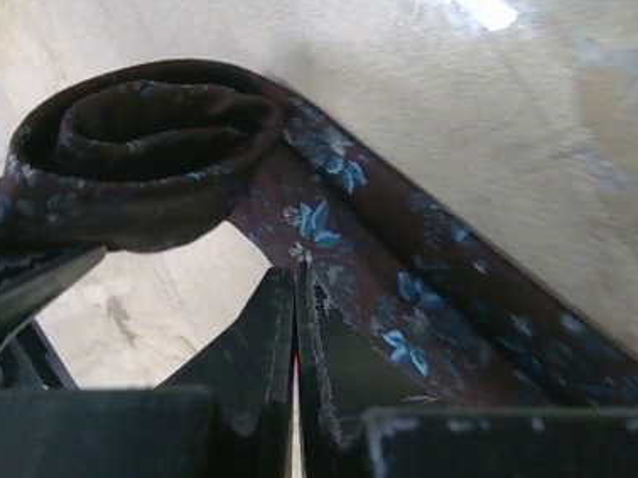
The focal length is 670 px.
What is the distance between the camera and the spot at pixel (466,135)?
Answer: The spot at pixel (466,135) has a depth from the camera of 148 millimeters.
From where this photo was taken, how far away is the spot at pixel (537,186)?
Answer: The distance from the camera to the spot at pixel (537,186) is 141 millimeters.
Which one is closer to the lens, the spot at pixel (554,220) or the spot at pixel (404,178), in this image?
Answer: Comparing how far the spot at pixel (554,220) and the spot at pixel (404,178) are from the camera, the nearer is the spot at pixel (554,220).
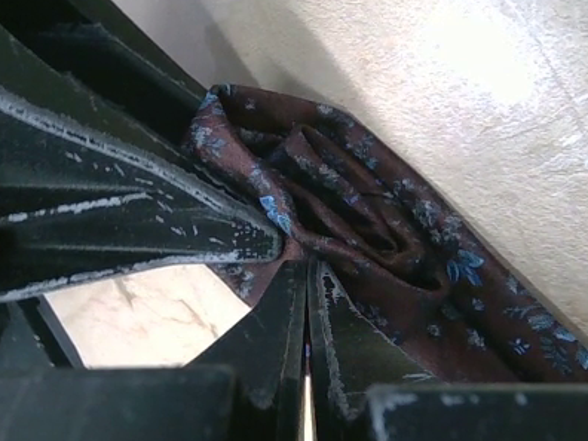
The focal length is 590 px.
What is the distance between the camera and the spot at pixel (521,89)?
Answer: The spot at pixel (521,89) has a depth from the camera of 128 millimeters.
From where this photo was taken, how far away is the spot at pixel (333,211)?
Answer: The distance from the camera to the spot at pixel (333,211) is 149 millimeters.
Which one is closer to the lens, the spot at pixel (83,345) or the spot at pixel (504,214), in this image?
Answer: Comparing how far the spot at pixel (83,345) and the spot at pixel (504,214) are from the camera, the nearer is the spot at pixel (504,214).
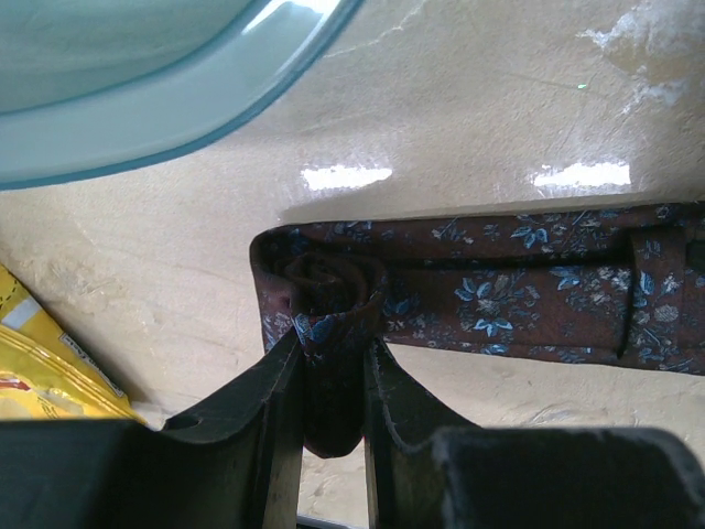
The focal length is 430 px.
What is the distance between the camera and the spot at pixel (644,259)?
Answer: The spot at pixel (644,259) has a depth from the camera of 130 millimeters.
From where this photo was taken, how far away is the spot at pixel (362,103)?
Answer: The distance from the camera to the spot at pixel (362,103) is 146 millimeters.
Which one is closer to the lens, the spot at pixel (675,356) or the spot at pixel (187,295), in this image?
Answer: Comparing how far the spot at pixel (675,356) and the spot at pixel (187,295) are from the camera, the nearer is the spot at pixel (675,356).
